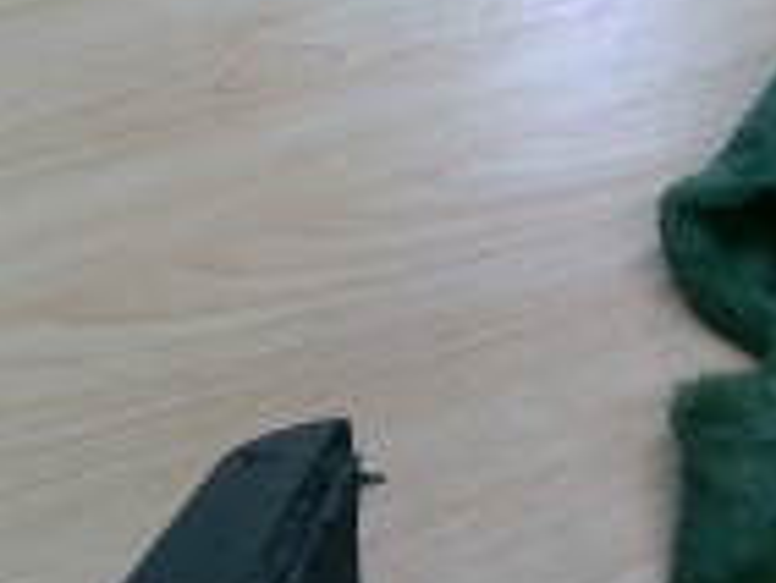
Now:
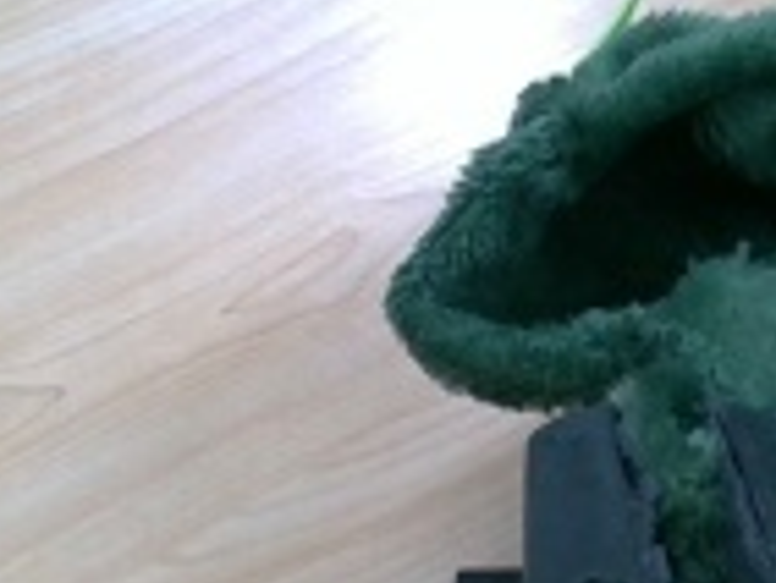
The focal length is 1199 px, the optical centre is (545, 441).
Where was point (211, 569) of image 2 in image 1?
[469, 194]
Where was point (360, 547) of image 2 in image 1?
[597, 195]
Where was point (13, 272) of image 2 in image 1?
out of view
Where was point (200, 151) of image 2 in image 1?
out of view
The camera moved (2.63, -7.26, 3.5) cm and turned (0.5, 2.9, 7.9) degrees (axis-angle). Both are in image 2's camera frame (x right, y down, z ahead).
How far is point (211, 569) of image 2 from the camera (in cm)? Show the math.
Match in image 1: (469, 194)
Lens distortion: small
With the camera's turn undone = (469, 194) rotated by (-0.5, -2.9, -7.9) degrees = (375, 221)
Parallax in y = 221 − 569 = -348 px
Pixels from centre = 221 − 441 = -220 px
Depth = (focal length × move down − pixels from centre × move ahead) / parallax = (1199 × (-7.26) − (-220) × 3.5) / (-348) = (-8704.74 − (-770)) / (-348) = -7934.74 / (-348) = 22.8 cm
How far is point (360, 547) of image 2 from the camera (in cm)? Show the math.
Match in image 1: (597, 195)
Lens distortion: small
With the camera's turn undone = (597, 195) rotated by (-0.5, -2.9, -7.9) degrees = (503, 205)
Parallax in y = 205 − 547 = -342 px
Pixels from centre = 205 − 441 = -236 px
Depth = (focal length × move down − pixels from centre × move ahead) / parallax = (1199 × (-7.26) − (-236) × 3.5) / (-342) = (-8704.74 − (-826)) / (-342) = -7878.74 / (-342) = 23.0 cm
